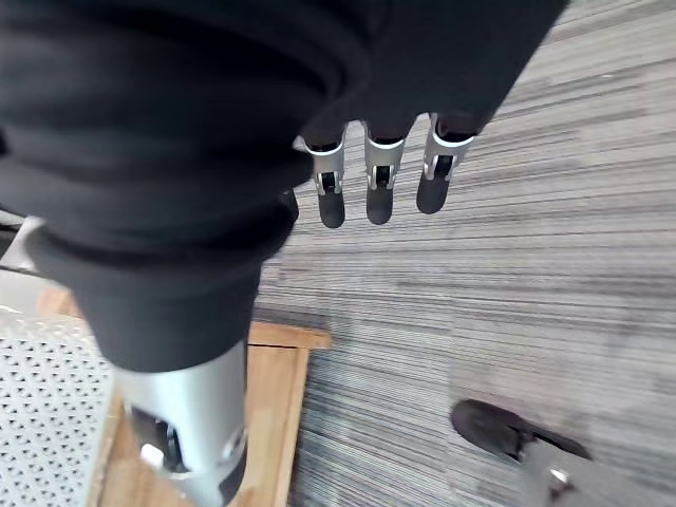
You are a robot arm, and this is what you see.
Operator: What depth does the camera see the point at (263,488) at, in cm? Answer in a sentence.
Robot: In this image, the depth of the point at (263,488) is roughly 60.2 cm.
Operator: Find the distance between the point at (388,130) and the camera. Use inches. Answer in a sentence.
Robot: The distance from the camera to the point at (388,130) is 4.9 in.
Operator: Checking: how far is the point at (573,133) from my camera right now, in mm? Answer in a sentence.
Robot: The distance between the lens and the point at (573,133) is 573 mm.
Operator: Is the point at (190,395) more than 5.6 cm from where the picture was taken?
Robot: Yep
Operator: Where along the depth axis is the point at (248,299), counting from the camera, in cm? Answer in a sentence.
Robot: The distance between the lens and the point at (248,299) is 7.6 cm.
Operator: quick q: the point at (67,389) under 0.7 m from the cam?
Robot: Yep
